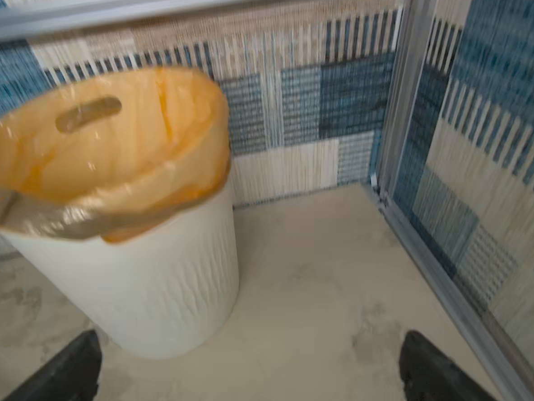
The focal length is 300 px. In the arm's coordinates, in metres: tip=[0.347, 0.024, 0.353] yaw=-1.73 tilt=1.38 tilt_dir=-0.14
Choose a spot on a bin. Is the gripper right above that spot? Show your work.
Bin: at (142, 281)
Going straight down, the gripper lands: below the picture
Error right in the picture: about -0.130 m
Error up in the picture: about 0.140 m
Picture right, in the arm's axes = (cos(yaw), sin(yaw)) = (cos(-1.73), sin(-1.73)) = (-0.159, -0.987)
Picture up, in the arm's axes = (-sin(yaw), cos(yaw)) = (0.987, -0.159)
Move = error right * picture right + error up * picture up = -0.130 * (-0.159, -0.987) + 0.140 * (0.987, -0.159) = (0.159, 0.106) m
New position = tip + move = (0.347, 0.024) + (0.159, 0.106) = (0.506, 0.130) m
Distance to move = sqrt(0.159^2 + 0.106^2) = 0.191 m
Lined up (within 0.02 m)? 0.191 >= 0.02, so no
